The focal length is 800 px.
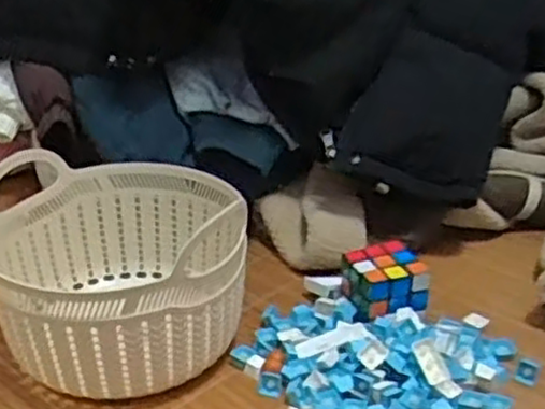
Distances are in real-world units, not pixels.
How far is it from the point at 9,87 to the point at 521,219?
611 mm

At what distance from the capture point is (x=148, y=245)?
2.651 ft

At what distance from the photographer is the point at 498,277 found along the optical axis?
831mm

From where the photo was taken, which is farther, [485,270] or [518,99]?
[518,99]

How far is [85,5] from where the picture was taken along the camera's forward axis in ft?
2.84

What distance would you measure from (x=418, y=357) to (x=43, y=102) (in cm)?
48.8

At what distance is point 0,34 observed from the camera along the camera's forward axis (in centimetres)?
93.7

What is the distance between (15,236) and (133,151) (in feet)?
0.54

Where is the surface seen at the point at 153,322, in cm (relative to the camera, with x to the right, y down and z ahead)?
(-9.1, 9.0, 60.4)

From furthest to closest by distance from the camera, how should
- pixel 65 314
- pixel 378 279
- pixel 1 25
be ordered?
pixel 1 25, pixel 378 279, pixel 65 314

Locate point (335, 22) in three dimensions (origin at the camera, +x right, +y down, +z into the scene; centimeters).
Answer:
(6.2, -17.9, 79.8)

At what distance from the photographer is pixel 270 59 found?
32.92 inches

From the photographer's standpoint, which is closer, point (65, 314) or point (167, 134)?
point (65, 314)

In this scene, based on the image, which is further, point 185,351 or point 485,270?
point 485,270

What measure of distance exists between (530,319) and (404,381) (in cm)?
17.1

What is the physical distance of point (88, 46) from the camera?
0.90 meters

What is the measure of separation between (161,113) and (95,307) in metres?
0.33

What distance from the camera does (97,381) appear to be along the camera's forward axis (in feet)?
2.06

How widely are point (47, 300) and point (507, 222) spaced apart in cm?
53.3

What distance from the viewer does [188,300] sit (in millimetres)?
613

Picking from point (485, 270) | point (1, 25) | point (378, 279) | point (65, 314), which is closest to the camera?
point (65, 314)

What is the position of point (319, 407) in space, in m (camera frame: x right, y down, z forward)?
(0.037, 0.161, 0.637)

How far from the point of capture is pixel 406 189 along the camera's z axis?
2.791 feet
